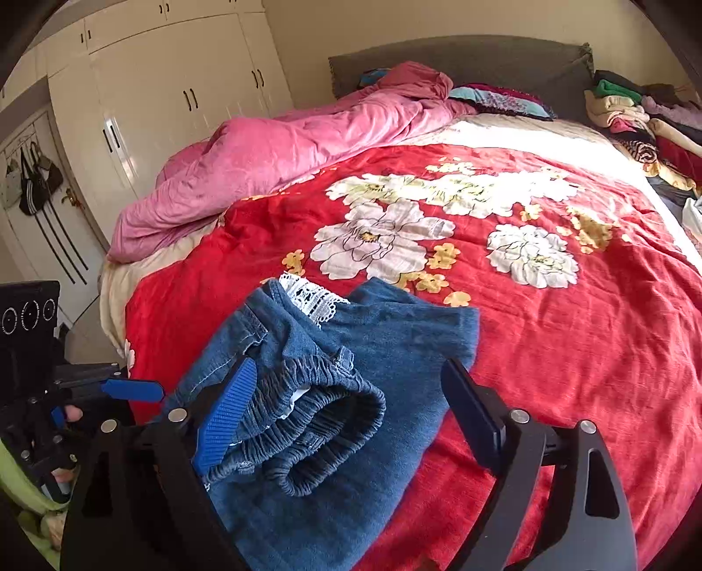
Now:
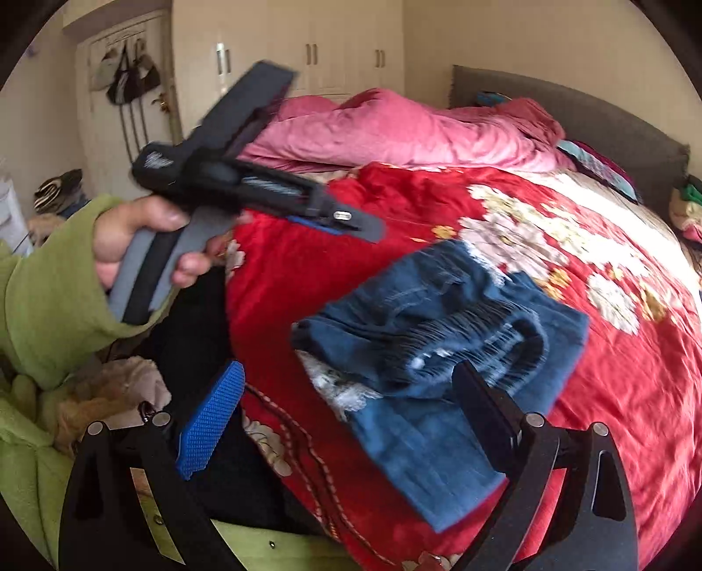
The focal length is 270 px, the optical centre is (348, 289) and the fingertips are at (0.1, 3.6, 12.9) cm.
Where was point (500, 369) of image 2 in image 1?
[317, 444]
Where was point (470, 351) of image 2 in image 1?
[259, 438]
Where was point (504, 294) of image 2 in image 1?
[340, 325]
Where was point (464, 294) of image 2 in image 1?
[262, 359]
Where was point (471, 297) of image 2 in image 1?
[268, 362]
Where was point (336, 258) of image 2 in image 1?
[190, 335]
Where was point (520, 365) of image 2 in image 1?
[356, 426]
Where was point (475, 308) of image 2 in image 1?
[264, 381]
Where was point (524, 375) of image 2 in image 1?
[356, 443]
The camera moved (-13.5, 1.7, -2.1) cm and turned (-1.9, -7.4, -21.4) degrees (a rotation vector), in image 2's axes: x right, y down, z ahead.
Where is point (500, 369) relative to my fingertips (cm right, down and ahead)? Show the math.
In image 1: (317, 444)
Lens distortion: too large to triangulate
Depth by eye ~ 15.9 cm
Right of the camera ~ 10.5 cm
Down from the camera ~ 5.6 cm
From the fingertips = (right, down, depth) - fingertips = (10.5, 5.6, 15.9) - (0.1, 3.6, 12.9) = (10.4, 2.0, 3.0) cm
Between the fingers? no
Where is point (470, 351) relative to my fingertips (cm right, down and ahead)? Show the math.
In image 1: (259, 438)
Lens distortion: too large to triangulate
Depth by eye ~ 15.3 cm
Right of the camera ~ 7.6 cm
Down from the camera ~ 3.9 cm
From the fingertips = (right, down, depth) - fingertips = (7.6, 3.9, 15.3) - (0.1, 3.6, 12.9) = (7.5, 0.3, 2.4) cm
Between the fingers? no
